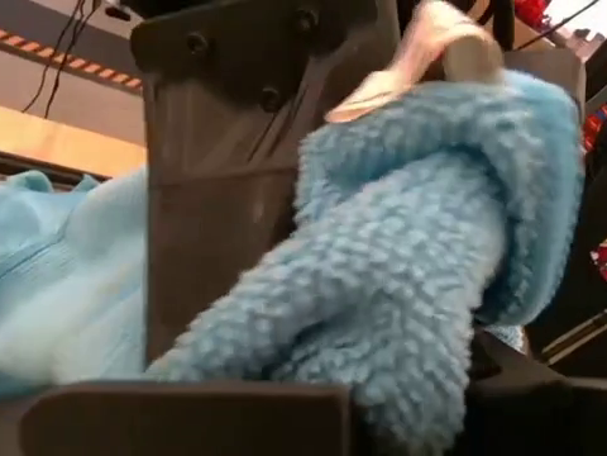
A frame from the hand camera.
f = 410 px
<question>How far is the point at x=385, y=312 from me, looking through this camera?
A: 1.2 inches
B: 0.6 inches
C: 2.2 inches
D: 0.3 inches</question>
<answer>C: 2.2 inches</answer>
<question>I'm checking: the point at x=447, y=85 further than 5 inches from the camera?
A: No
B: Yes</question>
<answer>A: No</answer>
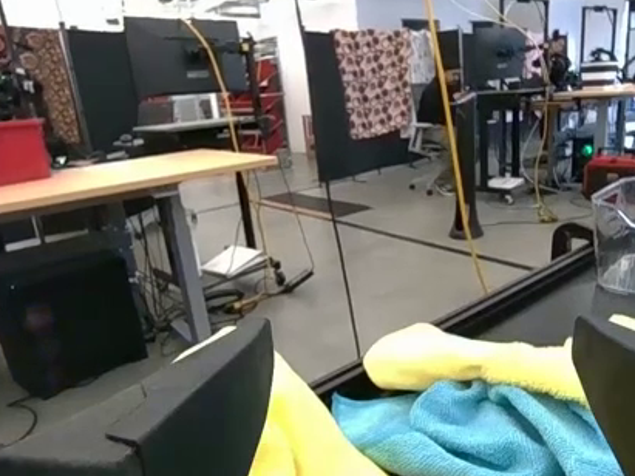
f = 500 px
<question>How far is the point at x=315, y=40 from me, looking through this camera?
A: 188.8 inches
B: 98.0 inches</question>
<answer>A: 188.8 inches</answer>
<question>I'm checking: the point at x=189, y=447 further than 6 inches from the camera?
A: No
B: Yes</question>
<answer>A: No</answer>
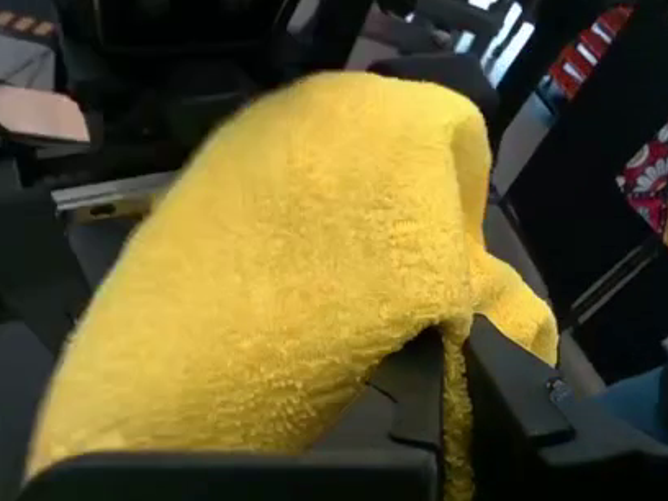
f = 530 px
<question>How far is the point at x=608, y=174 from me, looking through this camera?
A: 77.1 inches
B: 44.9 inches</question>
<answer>A: 77.1 inches</answer>
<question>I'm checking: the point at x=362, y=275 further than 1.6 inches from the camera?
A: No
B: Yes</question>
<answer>B: Yes</answer>
